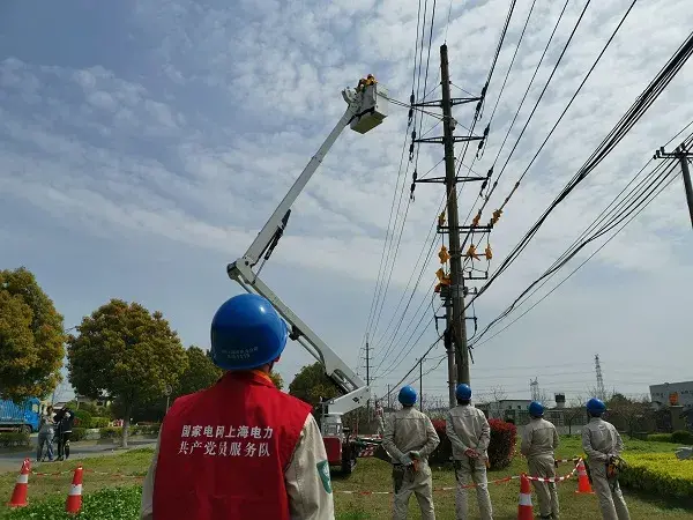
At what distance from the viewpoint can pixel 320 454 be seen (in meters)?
2.05

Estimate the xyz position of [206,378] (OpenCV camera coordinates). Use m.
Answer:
(-11.38, 9.60, 45.81)

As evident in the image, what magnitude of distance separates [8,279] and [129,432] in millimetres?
17734

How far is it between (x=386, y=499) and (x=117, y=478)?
7.03 m

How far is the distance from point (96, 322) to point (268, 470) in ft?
84.4

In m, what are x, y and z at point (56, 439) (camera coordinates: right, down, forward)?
(-10.75, 6.64, 20.91)

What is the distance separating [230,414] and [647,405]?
46.8 metres

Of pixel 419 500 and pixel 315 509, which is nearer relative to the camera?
pixel 315 509

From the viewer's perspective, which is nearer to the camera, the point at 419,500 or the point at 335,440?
the point at 419,500

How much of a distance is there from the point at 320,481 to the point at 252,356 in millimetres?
549

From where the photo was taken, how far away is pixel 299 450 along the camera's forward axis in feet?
6.59

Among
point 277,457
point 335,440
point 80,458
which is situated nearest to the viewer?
point 277,457

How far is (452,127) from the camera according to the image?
53.4 ft

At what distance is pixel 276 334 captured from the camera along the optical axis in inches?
92.6

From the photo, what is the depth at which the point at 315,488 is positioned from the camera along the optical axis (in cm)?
198

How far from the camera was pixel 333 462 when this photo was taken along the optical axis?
12930 mm

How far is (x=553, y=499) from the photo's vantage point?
8.79 m

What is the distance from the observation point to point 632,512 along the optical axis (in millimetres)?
9383

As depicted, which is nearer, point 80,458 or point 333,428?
point 333,428

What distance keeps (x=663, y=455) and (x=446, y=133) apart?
9.81 metres

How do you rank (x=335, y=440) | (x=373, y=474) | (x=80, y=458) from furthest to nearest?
(x=80, y=458) → (x=373, y=474) → (x=335, y=440)

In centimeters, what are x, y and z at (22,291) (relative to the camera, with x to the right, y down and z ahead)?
(-1253, 123, 2186)

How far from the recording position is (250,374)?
2215 mm
